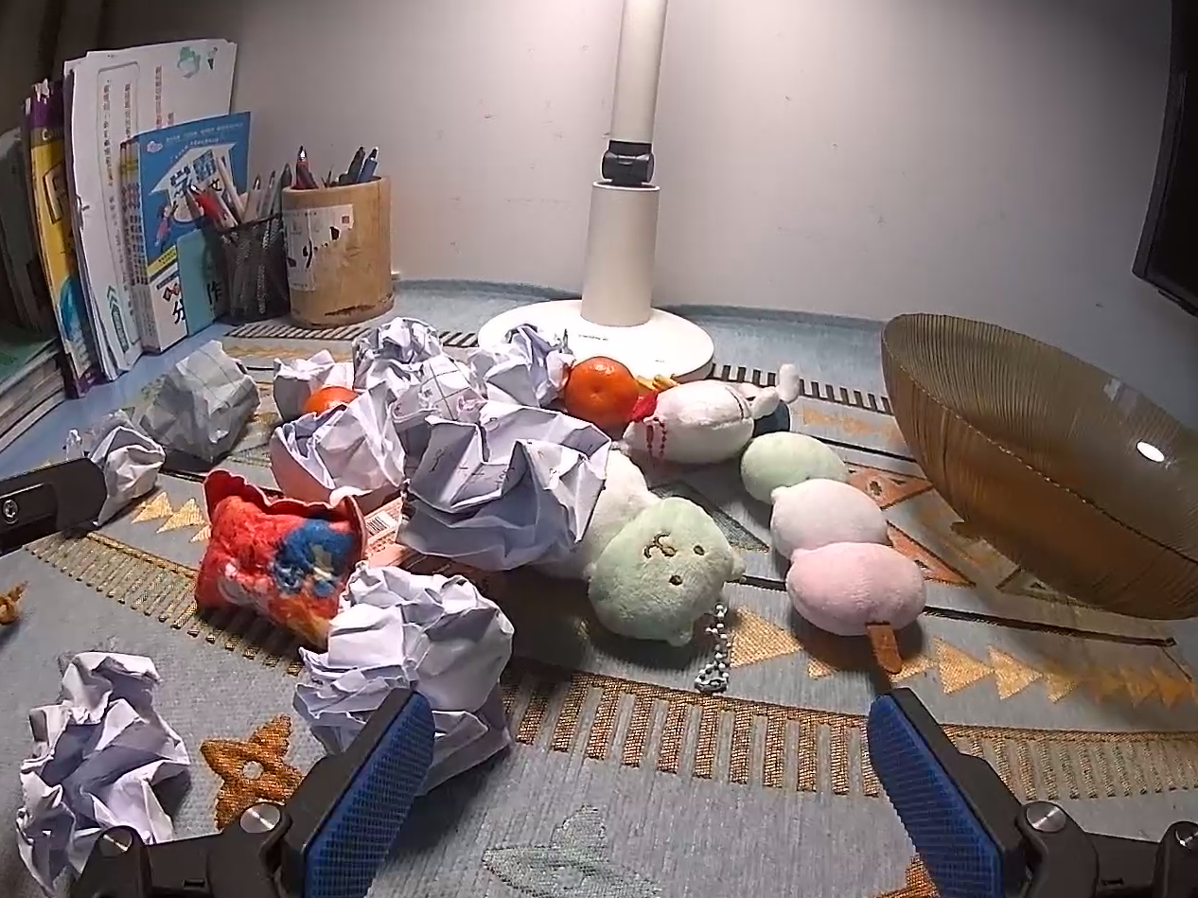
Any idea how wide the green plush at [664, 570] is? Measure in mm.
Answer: 41
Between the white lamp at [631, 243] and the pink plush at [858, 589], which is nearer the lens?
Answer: pink plush
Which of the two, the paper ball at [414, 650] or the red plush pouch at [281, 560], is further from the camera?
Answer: red plush pouch
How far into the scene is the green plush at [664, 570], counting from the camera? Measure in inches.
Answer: 7.3
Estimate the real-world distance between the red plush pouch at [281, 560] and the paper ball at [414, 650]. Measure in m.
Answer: 0.079
